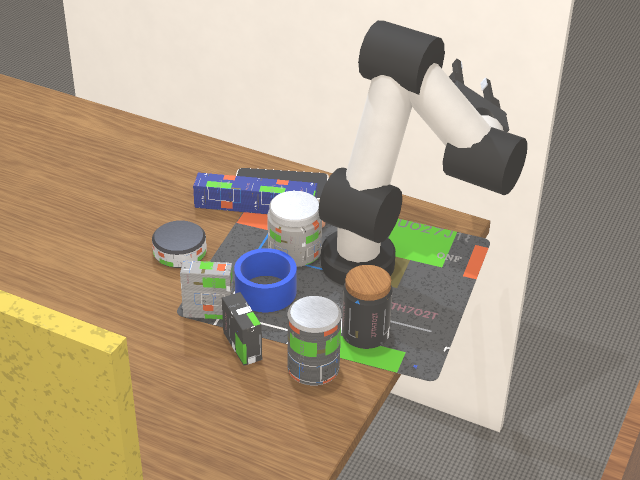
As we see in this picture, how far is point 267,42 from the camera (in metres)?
2.32

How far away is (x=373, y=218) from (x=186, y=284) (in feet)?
0.95

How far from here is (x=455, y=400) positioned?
266.2 cm

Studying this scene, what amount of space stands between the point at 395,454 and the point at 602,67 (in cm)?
187.9

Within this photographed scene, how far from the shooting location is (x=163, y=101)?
2.54 metres

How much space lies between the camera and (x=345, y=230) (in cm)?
177.7

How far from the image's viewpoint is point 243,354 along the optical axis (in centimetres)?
165.9

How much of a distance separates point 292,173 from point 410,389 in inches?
33.82

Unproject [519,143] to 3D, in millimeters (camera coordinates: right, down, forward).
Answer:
(291, -141, 1704)

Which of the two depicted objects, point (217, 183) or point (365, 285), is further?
point (217, 183)

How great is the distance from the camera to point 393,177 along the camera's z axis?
2.37 metres

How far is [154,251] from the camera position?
1846 millimetres

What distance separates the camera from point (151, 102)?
2562 millimetres

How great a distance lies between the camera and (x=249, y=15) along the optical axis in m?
2.31

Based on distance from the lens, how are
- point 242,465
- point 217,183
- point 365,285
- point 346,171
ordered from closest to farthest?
point 242,465 → point 365,285 → point 346,171 → point 217,183

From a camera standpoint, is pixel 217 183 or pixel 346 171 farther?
pixel 217 183

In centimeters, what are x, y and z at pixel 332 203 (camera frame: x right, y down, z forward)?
(1.9, -5.5, 175.0)

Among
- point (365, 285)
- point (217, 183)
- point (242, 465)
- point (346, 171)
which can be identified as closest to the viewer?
point (242, 465)

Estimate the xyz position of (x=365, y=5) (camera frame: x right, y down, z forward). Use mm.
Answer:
(84, -435, 2171)

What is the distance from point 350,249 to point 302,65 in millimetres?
641

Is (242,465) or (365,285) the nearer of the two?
(242,465)

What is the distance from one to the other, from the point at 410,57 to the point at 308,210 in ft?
0.97

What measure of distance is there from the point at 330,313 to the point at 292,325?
5.5 cm
